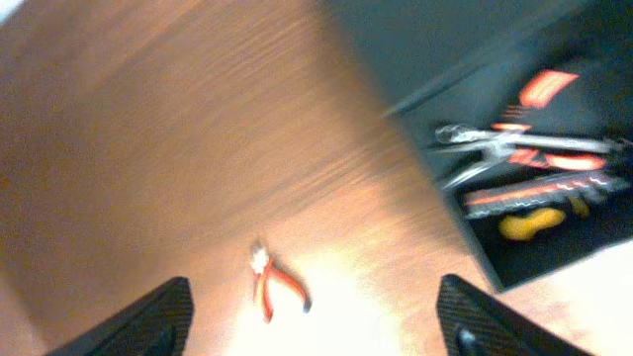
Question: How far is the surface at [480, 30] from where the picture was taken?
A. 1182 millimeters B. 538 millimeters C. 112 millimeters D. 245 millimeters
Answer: D.

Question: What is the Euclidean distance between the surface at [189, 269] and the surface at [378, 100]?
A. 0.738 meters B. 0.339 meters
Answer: B.

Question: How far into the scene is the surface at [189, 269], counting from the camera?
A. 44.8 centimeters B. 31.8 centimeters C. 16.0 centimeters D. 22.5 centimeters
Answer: A.

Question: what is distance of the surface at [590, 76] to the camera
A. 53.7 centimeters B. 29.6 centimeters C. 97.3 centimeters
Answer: B.

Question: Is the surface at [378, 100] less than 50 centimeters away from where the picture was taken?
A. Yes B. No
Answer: A.

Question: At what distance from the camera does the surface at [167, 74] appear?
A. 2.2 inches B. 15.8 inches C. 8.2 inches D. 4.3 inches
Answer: B.

